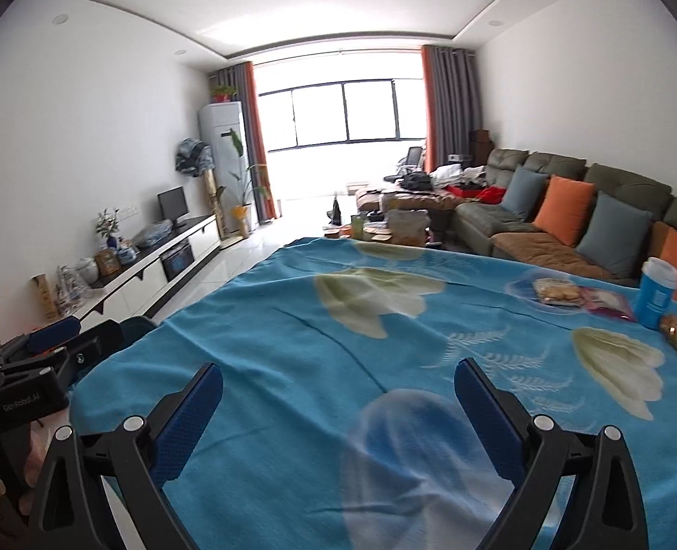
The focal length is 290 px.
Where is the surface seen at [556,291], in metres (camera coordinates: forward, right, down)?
(0.274, 0.263, 0.017)

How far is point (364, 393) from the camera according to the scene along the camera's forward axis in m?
0.200

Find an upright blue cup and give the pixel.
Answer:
[657, 295]

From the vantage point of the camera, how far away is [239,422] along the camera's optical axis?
0.584 ft

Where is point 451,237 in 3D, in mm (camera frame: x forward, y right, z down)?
(2310, 967, -328)

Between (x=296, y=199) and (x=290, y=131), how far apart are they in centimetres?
118.7

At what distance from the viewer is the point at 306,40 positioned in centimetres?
258.3

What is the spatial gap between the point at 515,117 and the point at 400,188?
157.8 centimetres

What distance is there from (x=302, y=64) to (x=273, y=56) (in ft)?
1.806

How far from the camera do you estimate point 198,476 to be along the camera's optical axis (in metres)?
0.135

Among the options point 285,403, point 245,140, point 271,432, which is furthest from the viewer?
point 245,140

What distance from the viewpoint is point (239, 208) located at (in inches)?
127.59

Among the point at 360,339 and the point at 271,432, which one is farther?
the point at 360,339

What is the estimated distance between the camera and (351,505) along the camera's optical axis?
120mm

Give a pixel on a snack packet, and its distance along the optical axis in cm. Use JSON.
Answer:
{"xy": [557, 292], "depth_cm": 27.1}

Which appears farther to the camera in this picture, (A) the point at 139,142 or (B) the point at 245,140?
(B) the point at 245,140

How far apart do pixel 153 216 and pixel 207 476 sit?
9.149 feet

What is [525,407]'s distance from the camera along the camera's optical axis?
0.526ft

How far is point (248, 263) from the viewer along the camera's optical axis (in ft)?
8.443

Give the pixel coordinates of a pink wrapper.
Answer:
[607, 299]
